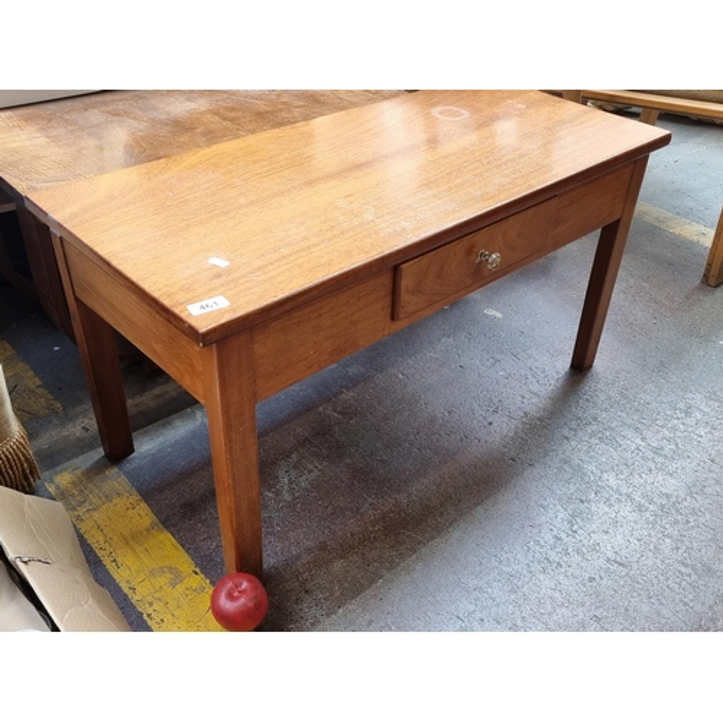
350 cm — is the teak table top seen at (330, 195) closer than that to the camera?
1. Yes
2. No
1
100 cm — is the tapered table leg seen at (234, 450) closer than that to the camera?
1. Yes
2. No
2
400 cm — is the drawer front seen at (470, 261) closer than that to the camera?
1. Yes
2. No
1
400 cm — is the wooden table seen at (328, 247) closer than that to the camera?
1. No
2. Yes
2
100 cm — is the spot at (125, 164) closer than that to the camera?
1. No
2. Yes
1
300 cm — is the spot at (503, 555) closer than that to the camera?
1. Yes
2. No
1
